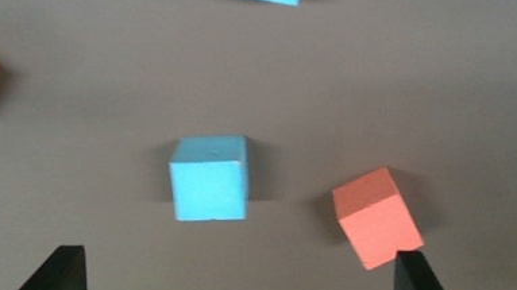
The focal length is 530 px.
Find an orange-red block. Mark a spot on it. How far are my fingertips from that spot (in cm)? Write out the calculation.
Where the fingertips would meet: at (241, 276), depth ≈ 16.4 cm
Orange-red block: at (378, 215), depth ≈ 47.9 cm
Ahead = object depth - fingertip depth = 47.9 - 16.4 = 31.5 cm
Right of the fingertips ≈ 10.6 cm
Down from the fingertips ≈ 6.3 cm
Total distance = sqrt(ahead^2 + right^2 + down^2) = sqrt(31.5^2 + 10.6^2 + 6.3^2) = 33.8 cm
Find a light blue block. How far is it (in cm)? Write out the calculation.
Position in the image: (209, 178)
Edge pixels: (209, 136), (209, 220)
Size in pixels = 220 - 136 = 84 px
Physical size ≈ 7.9 cm
Depth = focal length * physical size / size in pixels = 530 * 7.9 / 84 = 49.8 cm
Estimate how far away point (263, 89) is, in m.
0.506
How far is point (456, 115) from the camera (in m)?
0.512
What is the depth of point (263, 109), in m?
0.511
